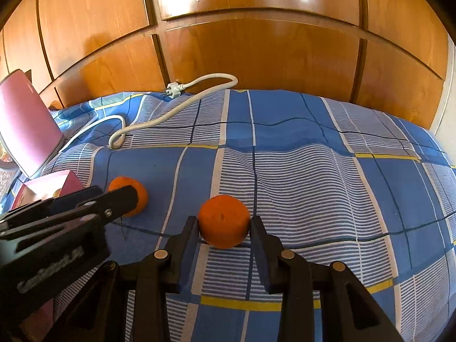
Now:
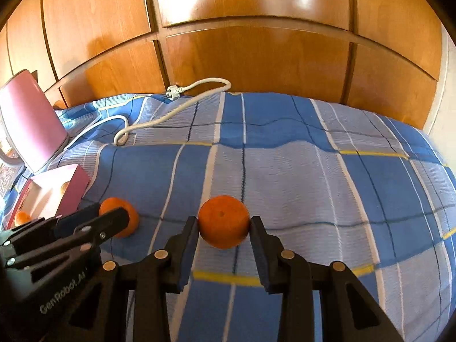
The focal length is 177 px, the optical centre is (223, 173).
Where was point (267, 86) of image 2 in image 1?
[274, 82]
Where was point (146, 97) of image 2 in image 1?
[145, 95]
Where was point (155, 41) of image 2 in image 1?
[153, 36]
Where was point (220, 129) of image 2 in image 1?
[227, 129]
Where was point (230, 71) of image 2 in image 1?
[234, 66]
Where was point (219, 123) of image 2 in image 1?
[224, 123]
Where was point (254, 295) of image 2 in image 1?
[266, 317]
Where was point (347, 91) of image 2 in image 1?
[357, 89]
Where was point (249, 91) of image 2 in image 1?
[255, 88]
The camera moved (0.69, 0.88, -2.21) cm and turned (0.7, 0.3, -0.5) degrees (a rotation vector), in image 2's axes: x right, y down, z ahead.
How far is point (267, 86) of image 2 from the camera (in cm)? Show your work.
Same point in image 1: (274, 82)
Lens distortion: too large to triangulate
Depth ≈ 31.5 cm
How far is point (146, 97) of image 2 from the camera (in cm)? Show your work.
Same point in image 1: (145, 95)
Lens distortion: too large to triangulate
Depth ≈ 32.3 cm
